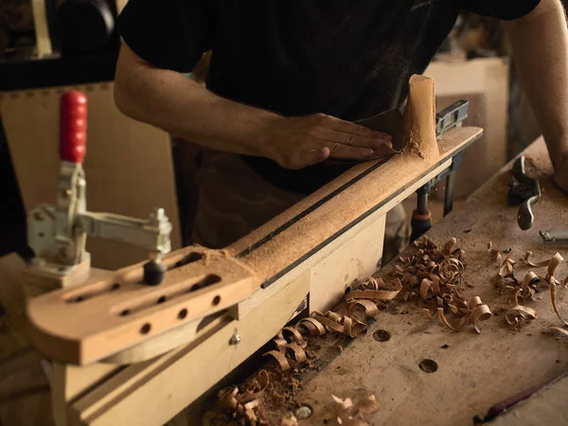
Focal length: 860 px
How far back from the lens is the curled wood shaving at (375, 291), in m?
1.021 m
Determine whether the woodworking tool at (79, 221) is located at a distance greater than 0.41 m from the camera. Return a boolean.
true
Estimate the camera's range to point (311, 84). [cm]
121.7 cm
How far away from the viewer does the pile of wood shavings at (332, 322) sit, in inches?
38.5 in
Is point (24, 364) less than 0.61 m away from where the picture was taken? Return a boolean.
false
